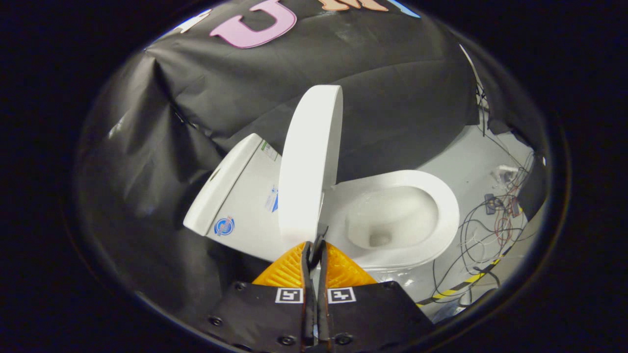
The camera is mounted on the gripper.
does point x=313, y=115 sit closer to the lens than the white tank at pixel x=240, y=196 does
Yes

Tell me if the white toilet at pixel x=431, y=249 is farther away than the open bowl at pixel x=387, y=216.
No

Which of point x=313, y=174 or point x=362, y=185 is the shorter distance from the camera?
point x=313, y=174

